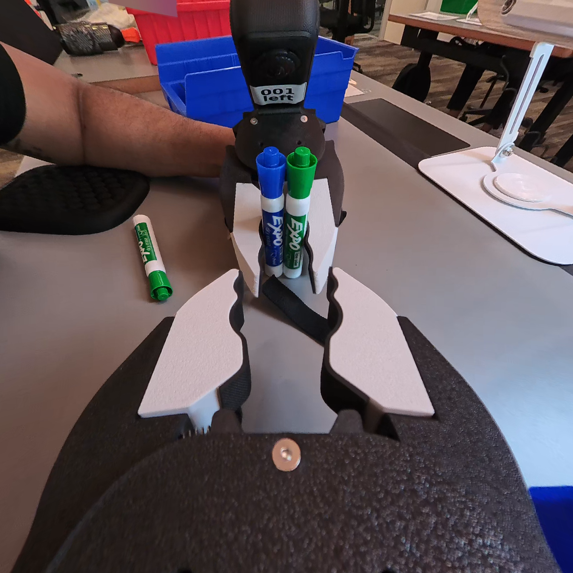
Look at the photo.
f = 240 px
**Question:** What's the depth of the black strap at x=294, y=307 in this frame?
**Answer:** 214 millimeters

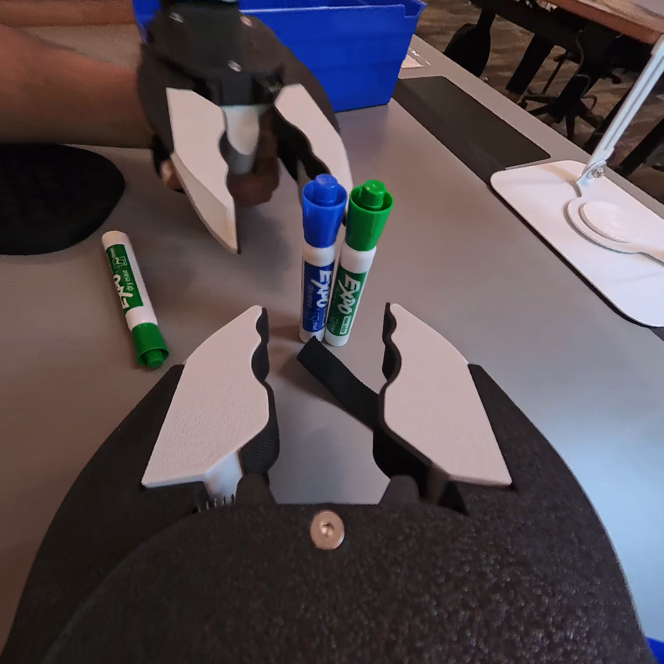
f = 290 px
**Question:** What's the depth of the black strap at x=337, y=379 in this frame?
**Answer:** 195 millimeters

